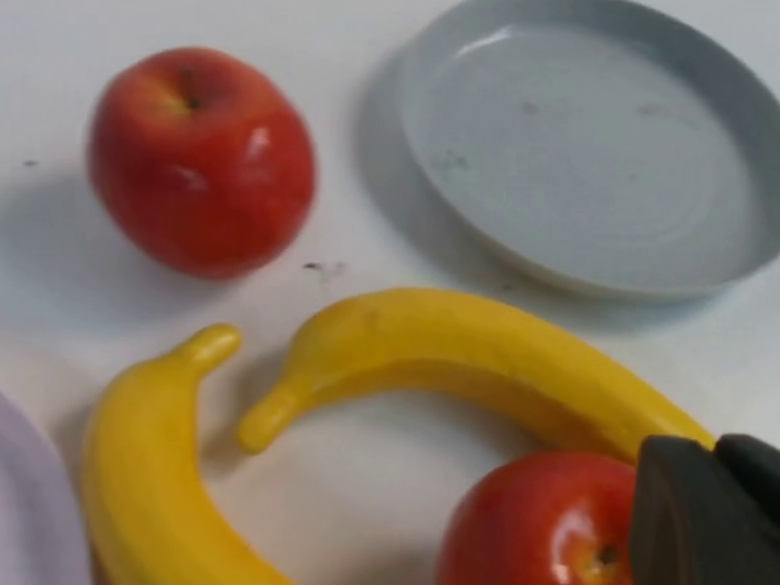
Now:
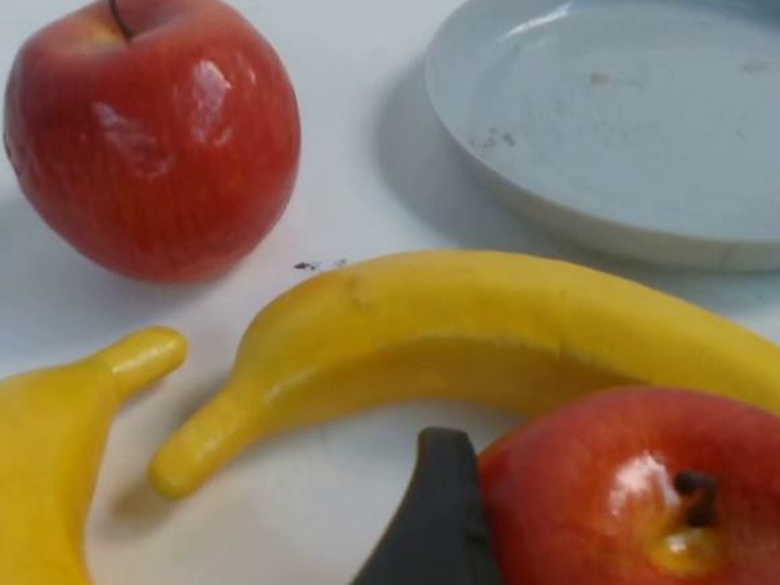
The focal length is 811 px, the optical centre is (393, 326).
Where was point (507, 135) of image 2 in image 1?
[460, 159]
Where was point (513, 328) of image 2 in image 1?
[480, 355]
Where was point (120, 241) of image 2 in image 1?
[196, 265]
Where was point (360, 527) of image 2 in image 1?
[369, 475]
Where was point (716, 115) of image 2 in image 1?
[613, 156]
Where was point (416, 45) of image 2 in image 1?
[385, 50]
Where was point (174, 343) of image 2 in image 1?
[232, 336]
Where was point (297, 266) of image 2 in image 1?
[306, 265]
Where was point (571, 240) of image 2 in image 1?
[507, 261]
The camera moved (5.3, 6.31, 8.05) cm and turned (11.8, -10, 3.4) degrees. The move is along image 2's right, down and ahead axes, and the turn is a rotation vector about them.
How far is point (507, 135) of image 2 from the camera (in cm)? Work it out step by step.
Same point in image 1: (460, 159)
Lens distortion: small
Without the rotation = (460, 159) rotated by (-11.8, 10, -3.4) degrees = (598, 318)
Parallax in y = 318 - 135 = 183 px
Pixels from centre = 318 - 326 = -8 px
Depth = (focal length * move down - pixels from centre * move ahead) / parallax = (811 * 6.31 - (-8) * 8.05) / 183 = (5117.41 - (-64.4)) / 183 = 5181.81 / 183 = 28.3 cm
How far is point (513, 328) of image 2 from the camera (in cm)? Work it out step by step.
Same point in image 1: (480, 355)
Lens distortion: small
Without the rotation = (480, 355) rotated by (-11.8, 10, -3.4) degrees = (640, 520)
Parallax in y = 520 - 328 = 192 px
Pixels from centre = 520 - 326 = 194 px
Depth = (focal length * move down - pixels from centre * move ahead) / parallax = (811 * 6.31 - 194 * 8.05) / 192 = (5117.41 - 1561.7) / 192 = 3555.71 / 192 = 18.5 cm
